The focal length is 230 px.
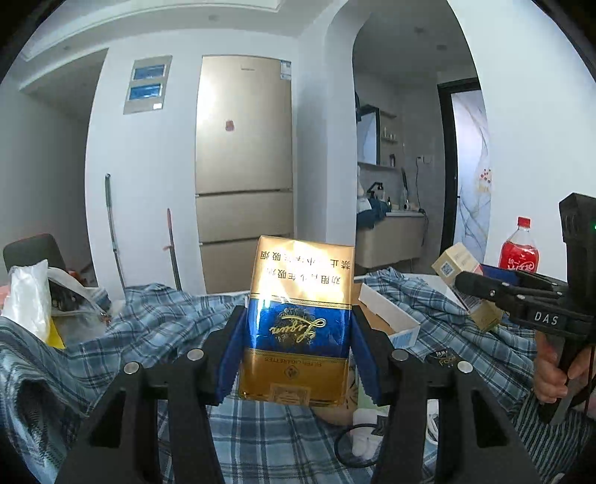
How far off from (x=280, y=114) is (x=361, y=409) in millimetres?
1282

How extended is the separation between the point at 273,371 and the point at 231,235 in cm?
110.5

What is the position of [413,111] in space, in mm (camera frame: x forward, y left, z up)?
(1846, -1209, 1459)

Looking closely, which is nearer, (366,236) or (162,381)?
(162,381)

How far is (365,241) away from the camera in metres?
1.615

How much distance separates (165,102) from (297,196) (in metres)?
1.293

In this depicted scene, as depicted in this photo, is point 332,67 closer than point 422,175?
Yes

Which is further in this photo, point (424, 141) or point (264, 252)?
point (424, 141)

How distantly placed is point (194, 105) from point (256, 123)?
68.9 cm

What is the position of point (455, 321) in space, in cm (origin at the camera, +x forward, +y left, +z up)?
(32.4, -28.0, -12.5)

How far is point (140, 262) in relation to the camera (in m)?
1.384

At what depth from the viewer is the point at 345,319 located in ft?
0.353

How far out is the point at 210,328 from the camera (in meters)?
0.357

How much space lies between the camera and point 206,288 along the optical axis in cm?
115.1

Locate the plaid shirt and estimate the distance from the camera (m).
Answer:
(157, 327), 0.309 m

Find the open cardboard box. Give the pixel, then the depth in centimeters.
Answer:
(387, 316), 37.2 centimeters

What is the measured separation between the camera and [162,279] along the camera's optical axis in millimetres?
1474

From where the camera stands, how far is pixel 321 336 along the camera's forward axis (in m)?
0.104

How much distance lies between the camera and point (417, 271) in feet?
7.114
